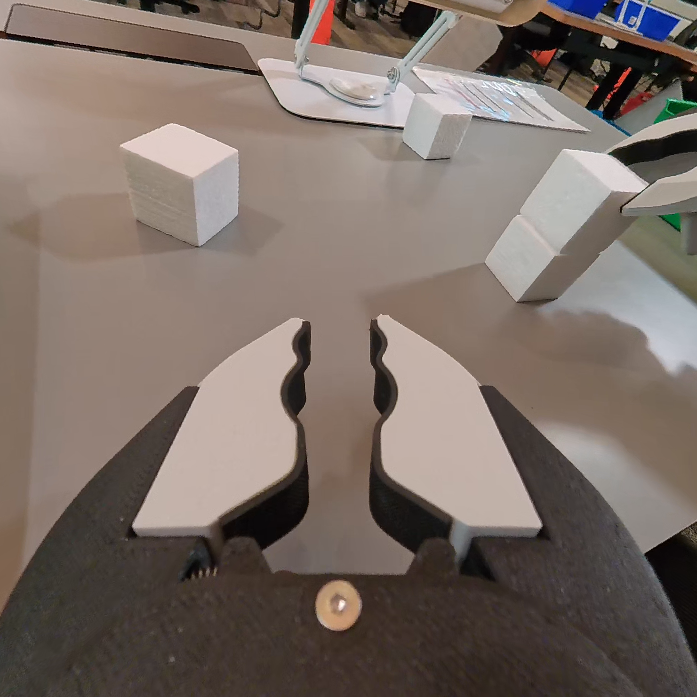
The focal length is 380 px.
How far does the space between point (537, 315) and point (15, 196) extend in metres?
0.37

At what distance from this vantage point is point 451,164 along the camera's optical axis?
44.2cm

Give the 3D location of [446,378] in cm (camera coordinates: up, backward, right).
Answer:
(-0.8, -9.6, 2.5)

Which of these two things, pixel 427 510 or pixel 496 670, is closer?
pixel 496 670

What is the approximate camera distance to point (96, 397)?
17.4 cm

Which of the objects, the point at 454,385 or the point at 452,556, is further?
the point at 454,385

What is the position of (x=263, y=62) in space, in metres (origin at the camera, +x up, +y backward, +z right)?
(0.368, -0.487, -0.109)

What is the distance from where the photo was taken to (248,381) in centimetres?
9.5

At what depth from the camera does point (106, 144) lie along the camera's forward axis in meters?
0.30

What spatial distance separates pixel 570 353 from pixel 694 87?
365.8 cm

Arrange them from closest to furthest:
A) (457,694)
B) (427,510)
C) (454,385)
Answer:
(457,694), (427,510), (454,385)

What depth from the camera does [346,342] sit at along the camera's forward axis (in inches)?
9.19

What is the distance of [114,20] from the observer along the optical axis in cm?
46.6

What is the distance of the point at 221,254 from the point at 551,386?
0.778 feet

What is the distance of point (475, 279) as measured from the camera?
0.31 metres

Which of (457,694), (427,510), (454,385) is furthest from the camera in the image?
(454,385)

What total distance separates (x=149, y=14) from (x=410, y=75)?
392 millimetres

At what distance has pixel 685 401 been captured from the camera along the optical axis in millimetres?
276

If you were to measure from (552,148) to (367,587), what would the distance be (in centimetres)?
67.9

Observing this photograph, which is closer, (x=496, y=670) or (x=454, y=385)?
(x=496, y=670)

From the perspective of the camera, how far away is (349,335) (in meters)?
0.24

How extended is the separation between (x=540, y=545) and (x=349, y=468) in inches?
5.07

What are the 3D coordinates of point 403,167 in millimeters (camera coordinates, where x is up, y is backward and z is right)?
(193, -406, 60)
